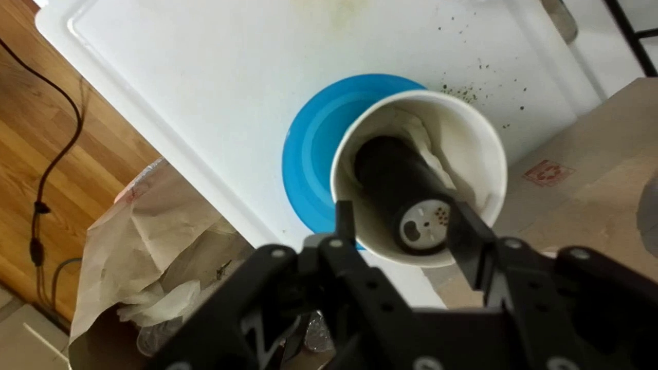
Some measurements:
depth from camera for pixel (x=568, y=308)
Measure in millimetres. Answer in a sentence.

The depth is 114 millimeters.

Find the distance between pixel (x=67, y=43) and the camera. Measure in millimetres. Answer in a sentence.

Pixel (x=67, y=43) sits about 269 millimeters away.

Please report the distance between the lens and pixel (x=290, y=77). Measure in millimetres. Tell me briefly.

Roughly 278 millimeters.

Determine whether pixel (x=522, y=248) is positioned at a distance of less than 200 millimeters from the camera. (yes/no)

Yes.

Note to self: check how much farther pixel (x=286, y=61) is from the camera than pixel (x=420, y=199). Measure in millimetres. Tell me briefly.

By about 99 millimeters.

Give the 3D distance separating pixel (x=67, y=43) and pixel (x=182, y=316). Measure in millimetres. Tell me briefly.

392 millimeters or so.

